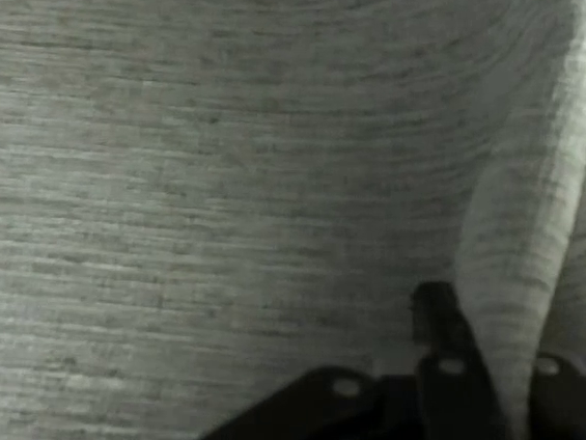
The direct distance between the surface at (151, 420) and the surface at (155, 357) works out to 0.6 in.
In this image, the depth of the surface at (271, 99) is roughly 7.7 in.
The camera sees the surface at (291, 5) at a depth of 7.9 in.
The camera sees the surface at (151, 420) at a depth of 6.9 in.
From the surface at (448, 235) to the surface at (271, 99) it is 2.2 in.
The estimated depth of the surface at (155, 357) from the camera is 7.1 in.
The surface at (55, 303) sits 7.2 in from the camera.
